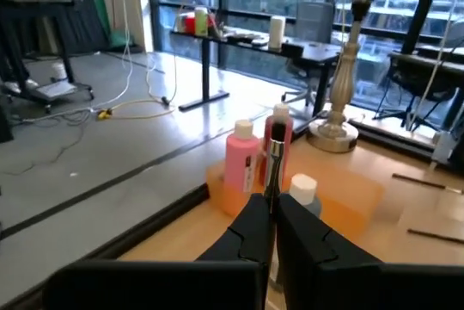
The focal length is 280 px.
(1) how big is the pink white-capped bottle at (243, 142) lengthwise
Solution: 11.4cm
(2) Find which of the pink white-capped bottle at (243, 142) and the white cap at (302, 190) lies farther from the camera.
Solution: the pink white-capped bottle
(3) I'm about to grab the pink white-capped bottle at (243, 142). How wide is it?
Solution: 4.6cm
